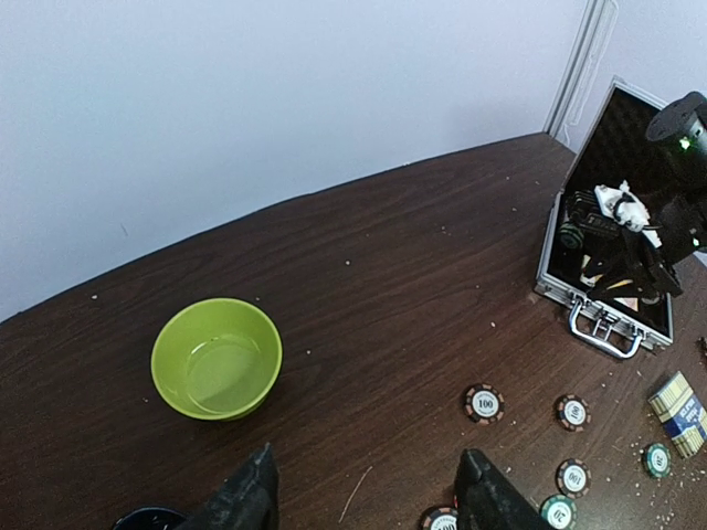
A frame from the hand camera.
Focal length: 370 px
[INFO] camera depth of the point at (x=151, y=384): 30.9 cm
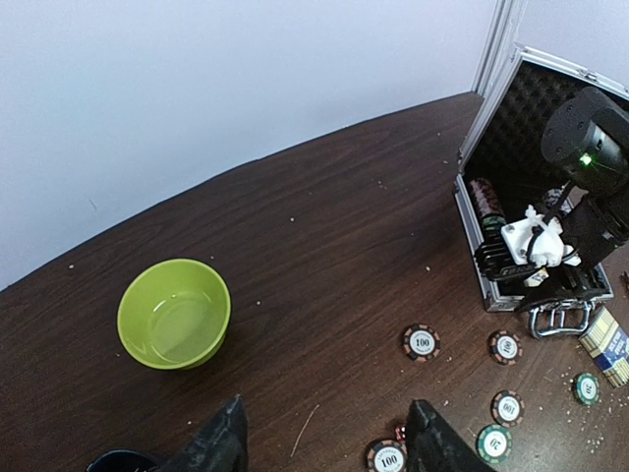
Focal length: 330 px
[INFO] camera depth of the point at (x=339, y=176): 47.5 cm
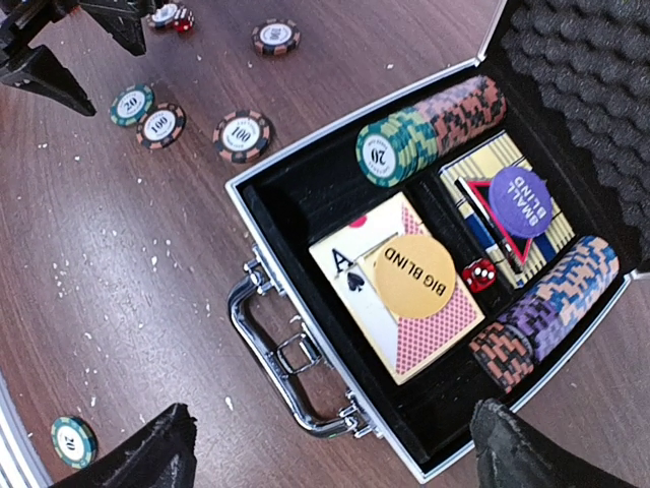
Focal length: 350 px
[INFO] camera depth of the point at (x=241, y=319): 19.5 cm
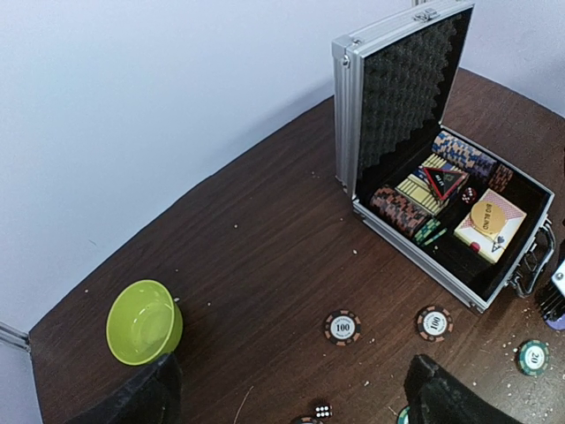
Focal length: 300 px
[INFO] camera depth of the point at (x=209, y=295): 38.1 cm
